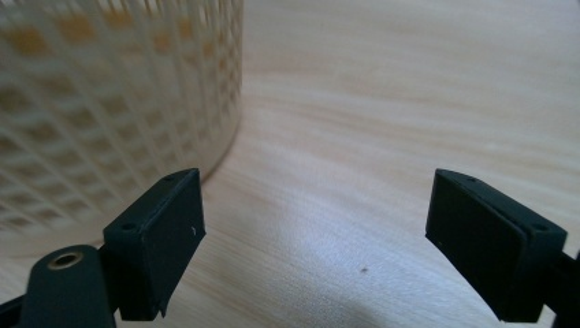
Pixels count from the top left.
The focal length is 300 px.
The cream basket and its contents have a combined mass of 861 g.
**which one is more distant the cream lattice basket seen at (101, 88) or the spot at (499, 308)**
The cream lattice basket seen at (101, 88).

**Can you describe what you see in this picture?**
Two black gripper fingers are open above a light wood-grain surface, with part of a cream lattice-sided basket at the left.

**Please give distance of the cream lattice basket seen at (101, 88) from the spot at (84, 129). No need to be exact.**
About 16 millimeters.

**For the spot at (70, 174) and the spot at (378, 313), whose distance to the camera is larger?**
The spot at (378, 313).

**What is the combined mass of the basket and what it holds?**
The basket and its contents have a combined mass of 861 g.

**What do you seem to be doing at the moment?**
Holding the gripper open near a basket; the exact task is unclear

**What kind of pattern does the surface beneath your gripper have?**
Light wood grain

